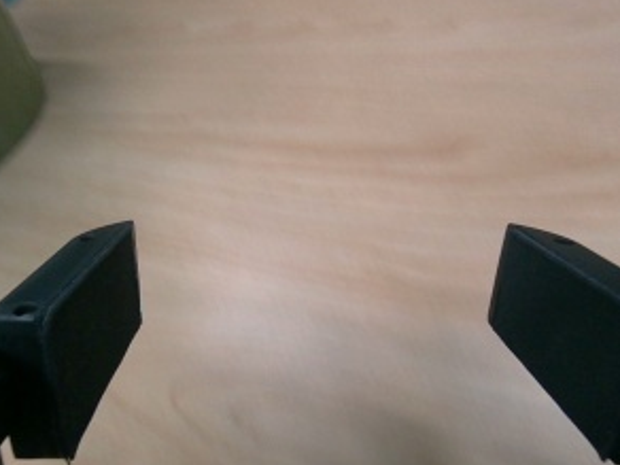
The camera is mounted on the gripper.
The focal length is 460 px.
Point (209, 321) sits 15 cm from the camera.
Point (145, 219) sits 19 cm from the camera.
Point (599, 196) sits 17 cm from the camera.
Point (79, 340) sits 7 cm from the camera.
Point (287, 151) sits 20 cm from the camera.
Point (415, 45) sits 25 cm from the camera.
